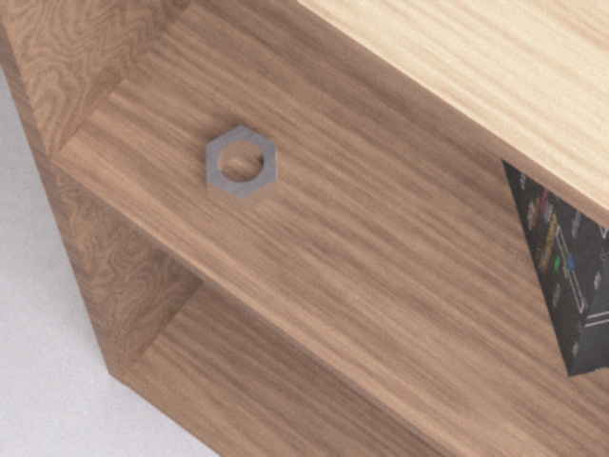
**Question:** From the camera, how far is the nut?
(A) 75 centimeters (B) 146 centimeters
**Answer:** A

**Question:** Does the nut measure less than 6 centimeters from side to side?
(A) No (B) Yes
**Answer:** B

